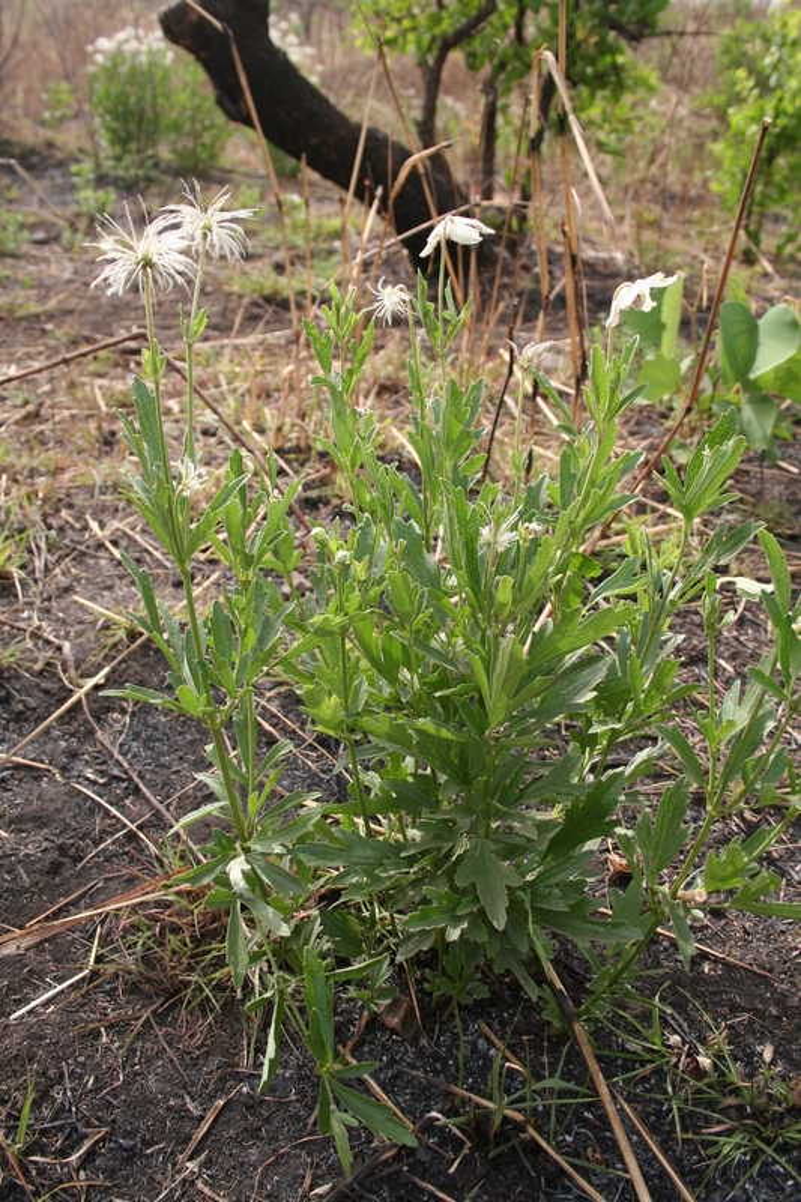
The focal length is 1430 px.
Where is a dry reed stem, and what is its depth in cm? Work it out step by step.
Location: (713, 313)
Edges: (637, 490), (770, 120)
Span in the image = sqrt((770 - 637)^2 + (490 - 120)^2) = 393 px
True span: about 38.7 cm
Depth = focal length * true span / span in the image = 1430 * 38.7 / 393 = 140.8 cm
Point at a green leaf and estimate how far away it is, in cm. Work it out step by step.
Location: (319, 1008)
Edges: (310, 948), (325, 1064)
Span in the image = sqrt((325 - 310)^2 + (1064 - 948)^2) = 117 px
True span: about 7.7 cm
Depth = focal length * true span / span in the image = 1430 * 7.7 / 117 = 94.1 cm
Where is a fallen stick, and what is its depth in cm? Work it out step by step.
Location: (235, 433)
Edges: (163, 352), (310, 532)
Span in the image = sqrt((310 - 163)^2 + (532 - 352)^2) = 232 px
True span: about 20.0 cm
Depth = focal length * true span / span in the image = 1430 * 20.0 / 232 = 123.3 cm
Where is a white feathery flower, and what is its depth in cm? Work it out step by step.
Location: (140, 256)
Edges: (86, 244), (193, 265)
Span in the image = sqrt((193 - 86)^2 + (265 - 244)^2) = 109 px
True span: about 6.8 cm
Depth = focal length * true span / span in the image = 1430 * 6.8 / 109 = 89.2 cm
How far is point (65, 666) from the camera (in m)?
1.447
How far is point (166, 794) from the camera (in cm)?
130.5
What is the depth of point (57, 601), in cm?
155.5
